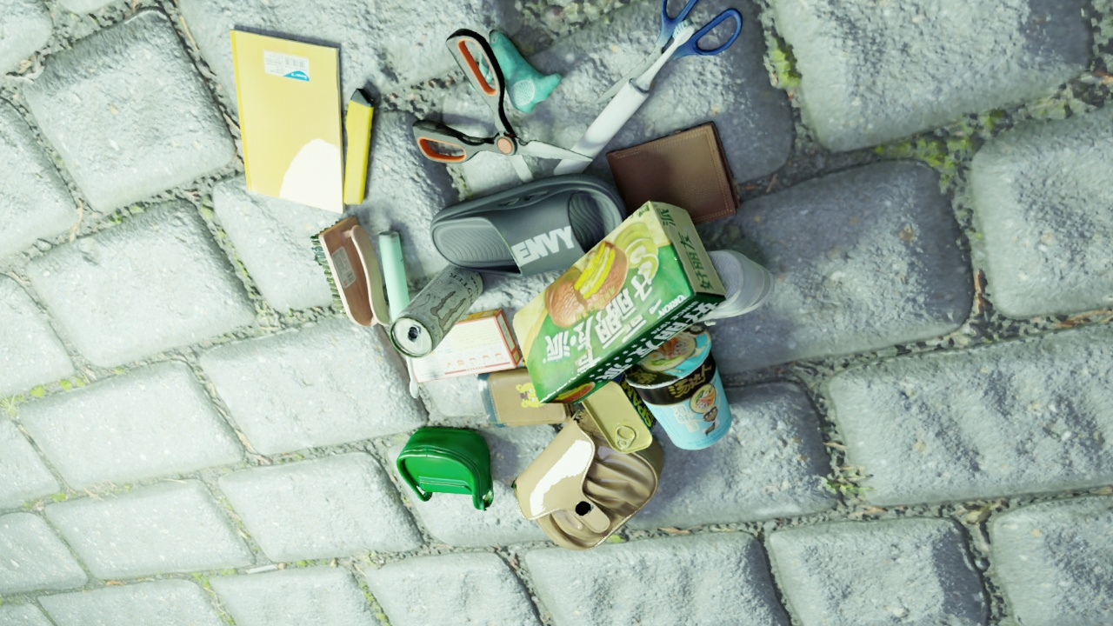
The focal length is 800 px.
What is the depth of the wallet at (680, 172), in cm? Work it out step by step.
Edge pixels: (621, 197), (728, 165)
Real span across the line of sight ≈ 12.0 cm
Span in pixels = √((728 − 621)² + (197 − 165)²) = 112 px
Distance from the camera = focal length × real span ÷ span in pixels = 800 × 12.0 ÷ 112 = 85.7 cm
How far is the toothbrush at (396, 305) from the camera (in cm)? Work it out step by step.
Edge pixels: (387, 231), (415, 398)
Real span across the line of sight ≈ 21.9 cm
Span in pixels = √((415 − 387)² + (398 − 231)²) = 169 px
Distance from the camera = focal length × real span ÷ span in pixels = 800 × 21.9 ÷ 169 = 103.7 cm
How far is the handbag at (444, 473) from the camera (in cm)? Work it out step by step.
Edge pixels: (396, 468), (490, 468)
Real span across the line of sight ≈ 13.4 cm
Span in pixels = 490 − 396 = 94 px
Distance from the camera = focal length × real span ÷ span in pixels = 800 × 13.4 ÷ 94 = 114.0 cm
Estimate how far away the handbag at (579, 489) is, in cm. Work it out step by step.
Edge pixels: (654, 439), (558, 545)
Real span across the line of sight ≈ 18.8 cm
Span in pixels = √((654 − 558)² + (545 − 439)²) = 143 px
Distance from the camera = focal length × real span ÷ span in pixels = 800 × 18.8 ÷ 143 = 105.2 cm
